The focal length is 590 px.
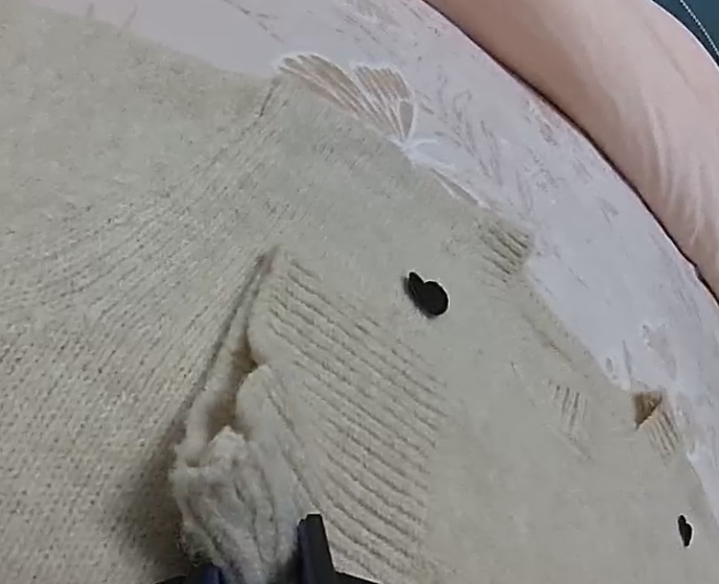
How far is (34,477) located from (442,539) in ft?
0.361

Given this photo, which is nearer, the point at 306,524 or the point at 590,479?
the point at 306,524

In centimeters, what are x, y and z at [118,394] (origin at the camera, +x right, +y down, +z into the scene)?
(-5.3, 2.2, 12.1)

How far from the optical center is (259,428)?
0.432 feet

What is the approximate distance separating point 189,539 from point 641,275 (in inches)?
20.02

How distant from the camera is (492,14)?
1.847ft

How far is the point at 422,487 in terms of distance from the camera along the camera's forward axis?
0.528 ft

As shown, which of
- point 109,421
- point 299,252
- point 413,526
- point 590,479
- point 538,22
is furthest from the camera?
point 538,22

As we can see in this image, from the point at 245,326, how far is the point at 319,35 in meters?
0.222

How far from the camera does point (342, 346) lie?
17.2 cm

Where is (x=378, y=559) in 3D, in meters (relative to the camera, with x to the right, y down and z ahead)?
(0.006, 0.065, 0.135)

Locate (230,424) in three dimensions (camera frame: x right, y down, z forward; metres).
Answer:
(-0.029, 0.030, 0.129)

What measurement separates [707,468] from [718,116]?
2.755ft

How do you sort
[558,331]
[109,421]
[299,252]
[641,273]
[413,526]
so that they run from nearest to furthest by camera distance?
[109,421] → [413,526] → [299,252] → [558,331] → [641,273]

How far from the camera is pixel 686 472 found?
32.1 cm

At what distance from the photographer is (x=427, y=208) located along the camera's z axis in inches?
10.41

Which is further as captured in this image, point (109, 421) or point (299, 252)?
point (299, 252)

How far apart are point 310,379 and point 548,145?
1.441ft

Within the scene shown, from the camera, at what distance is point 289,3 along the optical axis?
0.312 meters

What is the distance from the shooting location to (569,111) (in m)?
0.651

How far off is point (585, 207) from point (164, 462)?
0.443 m

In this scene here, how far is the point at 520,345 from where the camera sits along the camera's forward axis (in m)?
0.247

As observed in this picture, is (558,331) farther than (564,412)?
Yes
